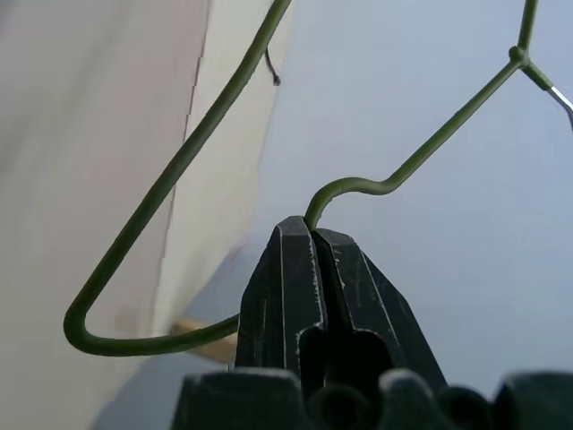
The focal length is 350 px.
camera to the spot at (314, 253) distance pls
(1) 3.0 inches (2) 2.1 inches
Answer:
(1) 3.0 inches
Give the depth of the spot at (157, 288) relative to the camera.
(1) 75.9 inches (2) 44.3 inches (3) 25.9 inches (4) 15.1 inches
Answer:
(4) 15.1 inches
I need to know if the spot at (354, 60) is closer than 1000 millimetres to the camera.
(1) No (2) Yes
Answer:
(2) Yes
